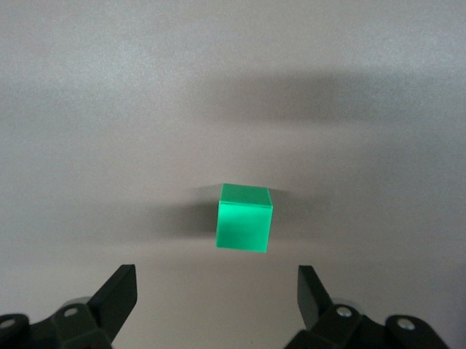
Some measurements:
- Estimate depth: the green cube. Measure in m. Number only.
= 0.184
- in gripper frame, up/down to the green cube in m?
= 0.042 up
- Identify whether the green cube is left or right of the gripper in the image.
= right
